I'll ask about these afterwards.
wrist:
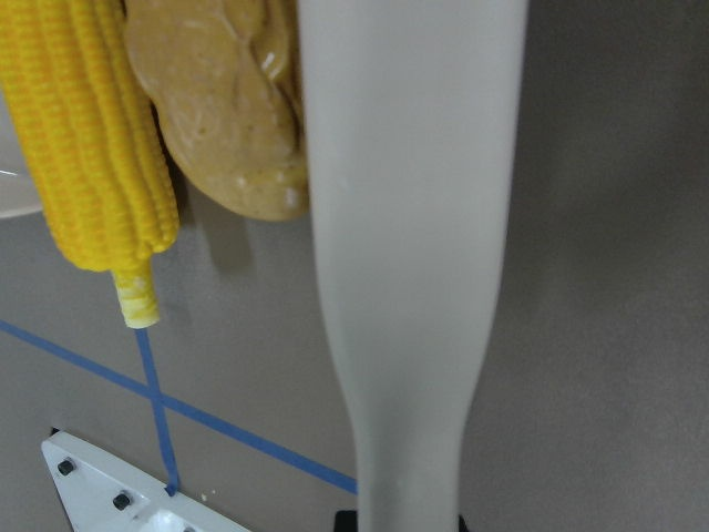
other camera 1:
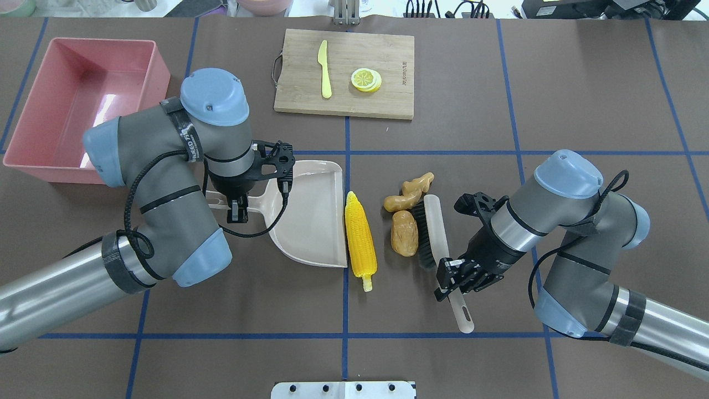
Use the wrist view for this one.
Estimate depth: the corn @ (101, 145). 18.1 centimeters
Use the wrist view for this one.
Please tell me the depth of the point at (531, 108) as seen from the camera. 14.1 centimeters
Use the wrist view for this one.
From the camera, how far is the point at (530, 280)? 16.1 centimeters
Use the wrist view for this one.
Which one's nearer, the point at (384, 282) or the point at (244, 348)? The point at (384, 282)
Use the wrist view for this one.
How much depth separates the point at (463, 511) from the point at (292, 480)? 5.2 centimeters
